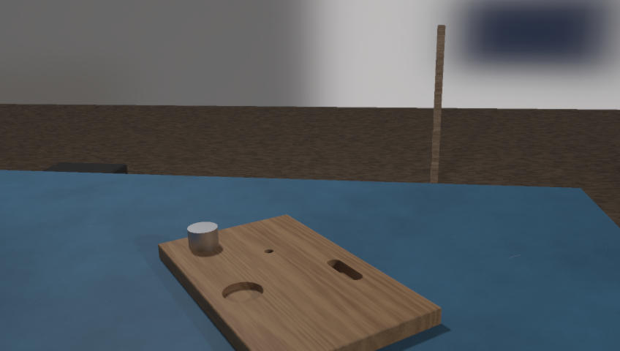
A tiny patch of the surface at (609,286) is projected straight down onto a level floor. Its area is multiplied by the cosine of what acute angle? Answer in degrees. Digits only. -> 0
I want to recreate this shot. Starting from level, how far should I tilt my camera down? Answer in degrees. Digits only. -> 17
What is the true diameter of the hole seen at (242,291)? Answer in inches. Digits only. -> 0.9
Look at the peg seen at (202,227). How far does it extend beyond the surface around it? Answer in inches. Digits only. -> 0.5
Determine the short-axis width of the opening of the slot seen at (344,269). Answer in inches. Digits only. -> 0.4
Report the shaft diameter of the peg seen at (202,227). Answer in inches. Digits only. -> 0.7
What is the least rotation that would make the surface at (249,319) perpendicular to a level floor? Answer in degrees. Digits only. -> 90
